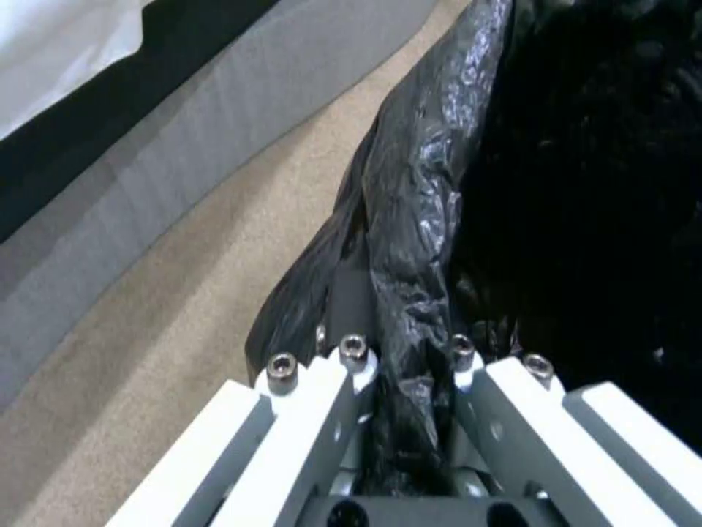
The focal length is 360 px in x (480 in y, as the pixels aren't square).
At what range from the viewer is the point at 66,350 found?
1.532 feet

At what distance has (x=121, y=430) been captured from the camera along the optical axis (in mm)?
432

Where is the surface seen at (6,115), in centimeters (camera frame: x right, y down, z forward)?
(-25.1, -7.9, 25.6)

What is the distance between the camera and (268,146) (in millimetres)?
660

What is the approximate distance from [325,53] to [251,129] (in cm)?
17.8

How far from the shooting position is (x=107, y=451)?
421 millimetres

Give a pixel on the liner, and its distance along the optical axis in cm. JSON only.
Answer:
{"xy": [584, 182], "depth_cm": 19.6}

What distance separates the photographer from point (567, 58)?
17.1 cm

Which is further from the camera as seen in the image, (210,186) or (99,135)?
(210,186)

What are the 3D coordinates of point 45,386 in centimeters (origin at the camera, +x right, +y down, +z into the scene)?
(-39.0, 12.0, 44.6)

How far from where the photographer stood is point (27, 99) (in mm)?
263

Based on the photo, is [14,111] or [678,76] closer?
[678,76]

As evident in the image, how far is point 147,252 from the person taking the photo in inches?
21.25

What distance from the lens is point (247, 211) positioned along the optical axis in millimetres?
594

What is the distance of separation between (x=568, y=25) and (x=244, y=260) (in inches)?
18.84

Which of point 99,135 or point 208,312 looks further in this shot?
point 208,312

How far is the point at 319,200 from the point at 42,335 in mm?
405

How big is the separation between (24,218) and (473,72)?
0.399 metres
